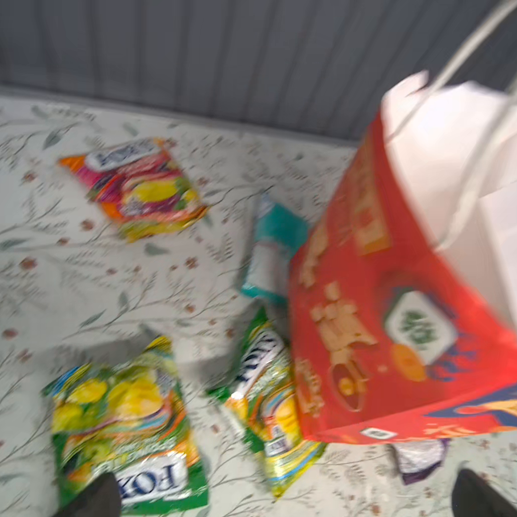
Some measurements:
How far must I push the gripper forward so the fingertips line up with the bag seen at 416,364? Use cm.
11.3 centimetres
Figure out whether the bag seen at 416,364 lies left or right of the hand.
right
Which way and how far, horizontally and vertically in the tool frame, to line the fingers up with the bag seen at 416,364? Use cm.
right by 8.5 centimetres; down by 4.5 centimetres
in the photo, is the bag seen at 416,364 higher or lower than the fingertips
higher
